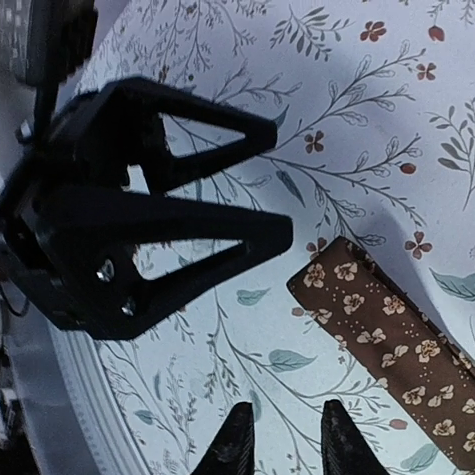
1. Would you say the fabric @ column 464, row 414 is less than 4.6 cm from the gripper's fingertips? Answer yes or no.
no
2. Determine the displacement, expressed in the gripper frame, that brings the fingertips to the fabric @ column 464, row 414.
8.1 cm right / 3.9 cm down / 1.7 cm forward
